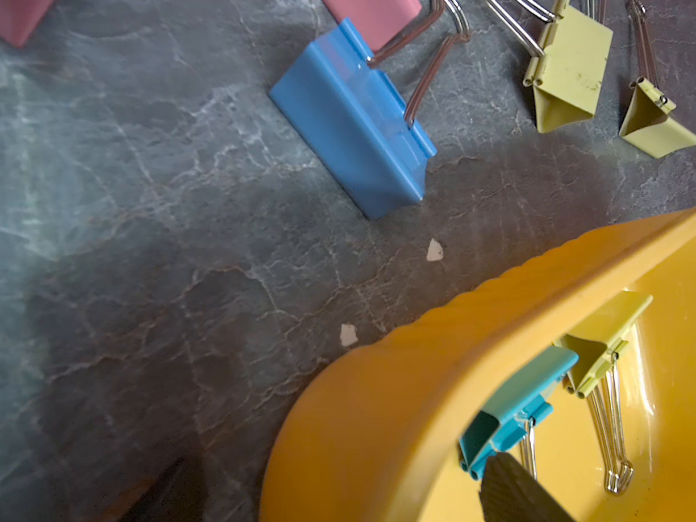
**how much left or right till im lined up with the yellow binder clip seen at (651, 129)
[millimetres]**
For the yellow binder clip seen at (651, 129): 189 mm right.

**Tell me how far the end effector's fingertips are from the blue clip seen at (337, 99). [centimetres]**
Close to 9.1 cm.

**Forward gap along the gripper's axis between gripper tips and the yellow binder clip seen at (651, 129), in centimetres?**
Approximately 17.9 cm.

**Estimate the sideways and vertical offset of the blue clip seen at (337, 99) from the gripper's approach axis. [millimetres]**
The sideways and vertical offset from the gripper's axis to the blue clip seen at (337, 99) is 2 mm left and 77 mm up.

